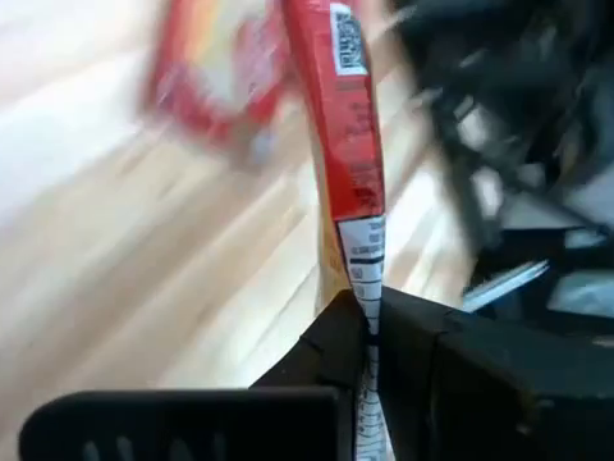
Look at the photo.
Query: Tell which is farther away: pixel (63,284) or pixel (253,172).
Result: Pixel (253,172).
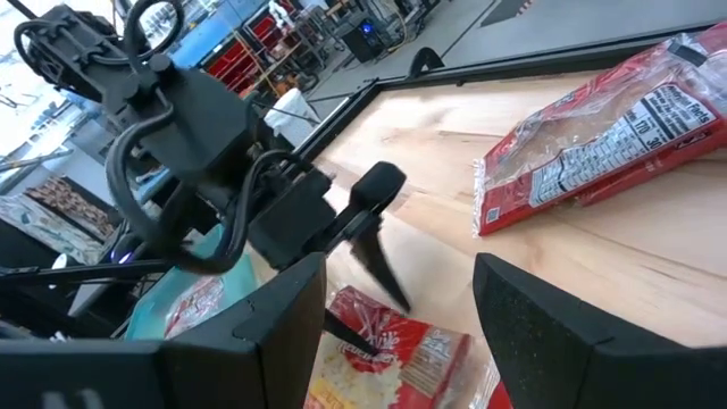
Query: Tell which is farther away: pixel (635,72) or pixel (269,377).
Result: Pixel (635,72).
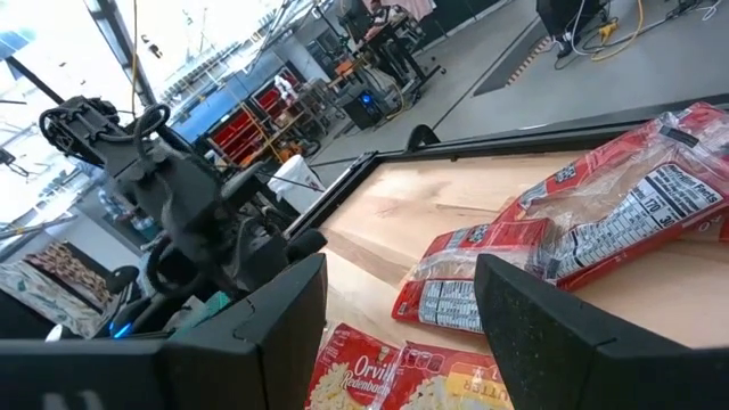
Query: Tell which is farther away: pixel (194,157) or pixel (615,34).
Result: Pixel (615,34).
